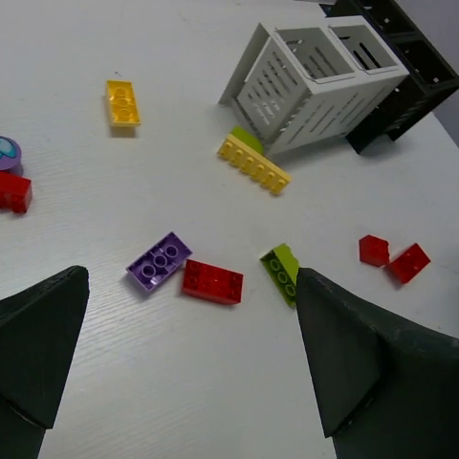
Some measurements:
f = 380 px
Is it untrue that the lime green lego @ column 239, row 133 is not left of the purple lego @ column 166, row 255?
no
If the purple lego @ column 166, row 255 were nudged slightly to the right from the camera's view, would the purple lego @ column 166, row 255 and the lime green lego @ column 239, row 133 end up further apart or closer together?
closer together
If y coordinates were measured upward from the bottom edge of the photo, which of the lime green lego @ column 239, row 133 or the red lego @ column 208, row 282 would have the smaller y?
the red lego
